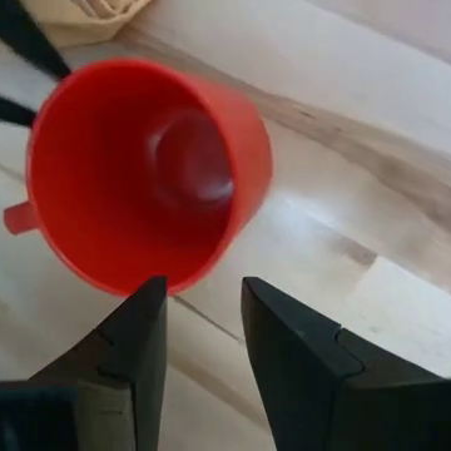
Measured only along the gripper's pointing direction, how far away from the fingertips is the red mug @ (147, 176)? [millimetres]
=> 120
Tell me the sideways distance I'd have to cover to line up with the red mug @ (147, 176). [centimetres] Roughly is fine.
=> 3 left
